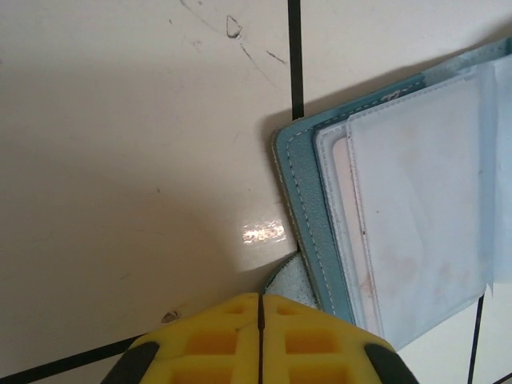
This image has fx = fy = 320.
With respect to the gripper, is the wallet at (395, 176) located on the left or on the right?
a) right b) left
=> a) right
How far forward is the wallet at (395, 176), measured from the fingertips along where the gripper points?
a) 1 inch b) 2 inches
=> a) 1 inch
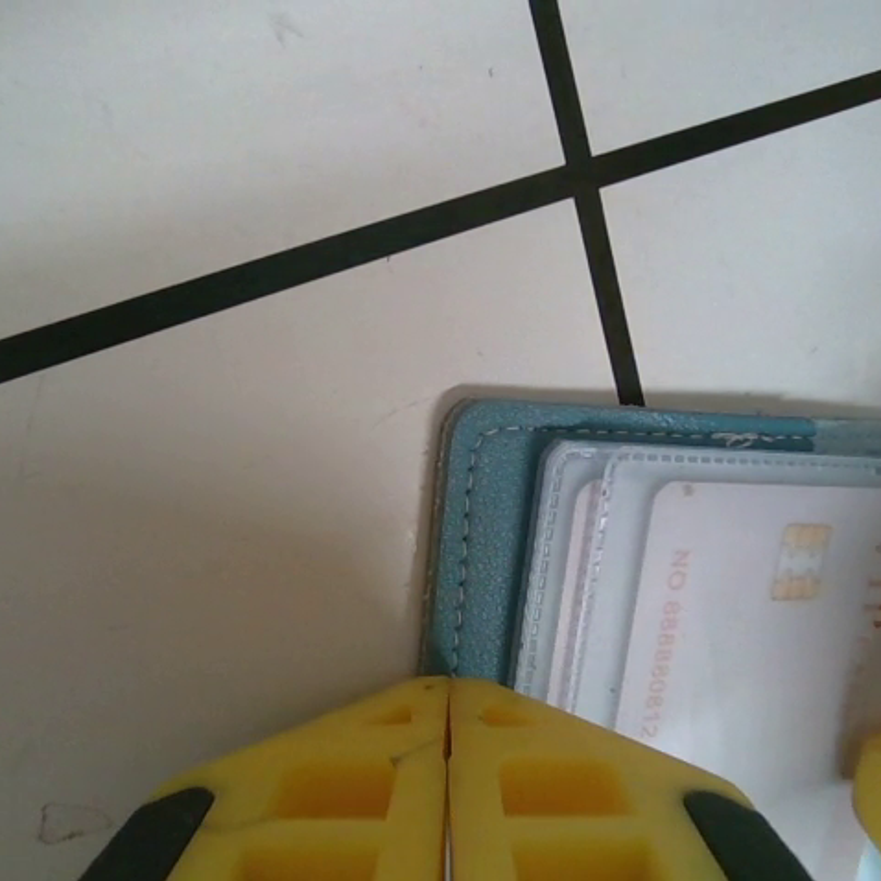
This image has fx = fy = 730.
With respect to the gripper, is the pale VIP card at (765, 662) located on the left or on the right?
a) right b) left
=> a) right
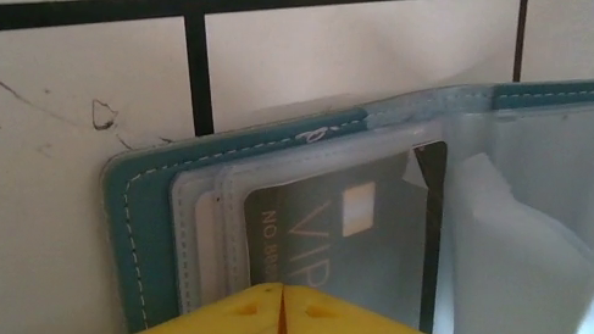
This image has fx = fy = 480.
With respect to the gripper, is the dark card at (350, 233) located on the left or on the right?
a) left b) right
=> b) right
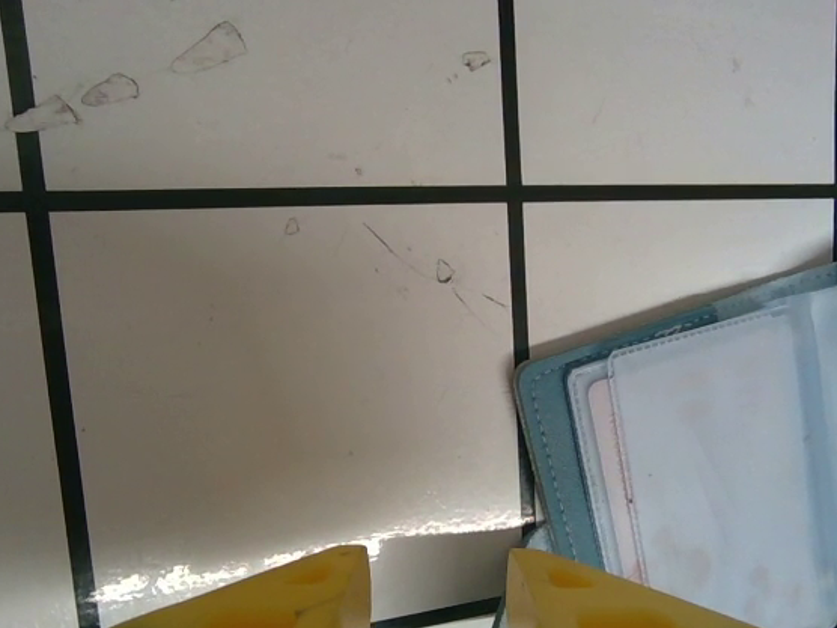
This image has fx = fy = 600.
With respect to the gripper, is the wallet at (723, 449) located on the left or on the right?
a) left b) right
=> b) right
